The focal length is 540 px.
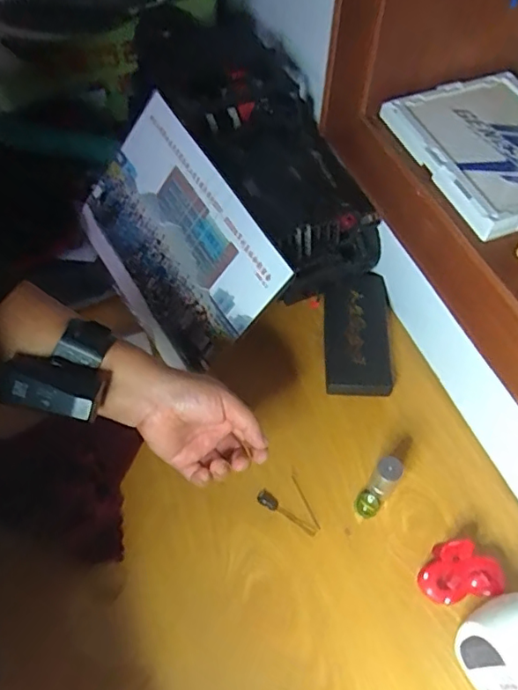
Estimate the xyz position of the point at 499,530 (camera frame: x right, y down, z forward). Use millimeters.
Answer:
(249, 191, 559)

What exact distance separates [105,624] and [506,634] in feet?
1.163

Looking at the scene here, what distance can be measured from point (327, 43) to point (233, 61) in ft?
0.429

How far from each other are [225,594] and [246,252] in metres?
0.347

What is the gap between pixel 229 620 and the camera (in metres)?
0.519

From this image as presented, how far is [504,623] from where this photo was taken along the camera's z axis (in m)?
0.425

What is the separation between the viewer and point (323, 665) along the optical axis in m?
0.495

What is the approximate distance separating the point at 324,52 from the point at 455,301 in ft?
1.201

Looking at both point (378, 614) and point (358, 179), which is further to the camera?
point (358, 179)

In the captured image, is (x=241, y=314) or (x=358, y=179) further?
(x=358, y=179)

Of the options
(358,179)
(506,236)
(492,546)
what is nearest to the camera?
(506,236)

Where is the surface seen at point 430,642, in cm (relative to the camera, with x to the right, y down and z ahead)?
(16.0, 27.9, 50.6)

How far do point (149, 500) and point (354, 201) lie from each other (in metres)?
0.413

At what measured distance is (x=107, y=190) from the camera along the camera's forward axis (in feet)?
2.335

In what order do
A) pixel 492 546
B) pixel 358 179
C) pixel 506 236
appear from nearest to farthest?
pixel 506 236
pixel 492 546
pixel 358 179

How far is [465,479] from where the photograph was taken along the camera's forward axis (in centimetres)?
58.5

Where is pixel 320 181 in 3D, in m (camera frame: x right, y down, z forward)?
(0.072, -0.193, 0.639)

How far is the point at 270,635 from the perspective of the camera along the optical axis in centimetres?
51.0

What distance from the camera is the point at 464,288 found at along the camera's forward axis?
1.698 feet

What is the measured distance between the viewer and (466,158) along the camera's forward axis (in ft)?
1.727

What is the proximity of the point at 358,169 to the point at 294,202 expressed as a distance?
93 mm

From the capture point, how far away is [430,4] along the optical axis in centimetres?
68.5
